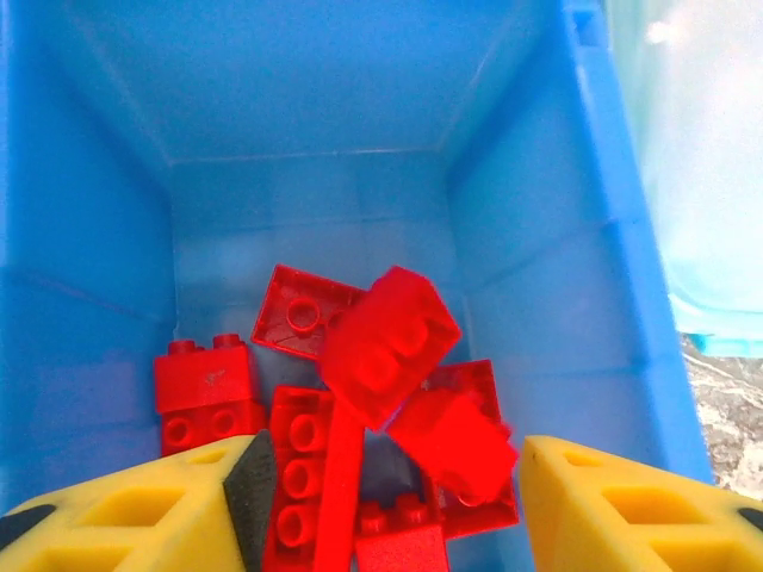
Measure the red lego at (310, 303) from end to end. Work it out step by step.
Real span: about 3.1 cm
Opposite edges: (294, 353), (320, 276)
Span in pixels = sqrt((320 - 294)^2 + (353 - 276)^2) = 81 px
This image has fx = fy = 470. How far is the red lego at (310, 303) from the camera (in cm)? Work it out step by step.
Depth = focal length * real span / span in pixels = 470 * 3.1 / 81 = 18.0 cm
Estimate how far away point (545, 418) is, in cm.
15.2
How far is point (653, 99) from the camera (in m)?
0.153
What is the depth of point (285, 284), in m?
0.183
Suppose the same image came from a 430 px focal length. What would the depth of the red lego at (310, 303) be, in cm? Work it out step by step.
Depth = focal length * real span / span in pixels = 430 * 3.1 / 81 = 16.5 cm
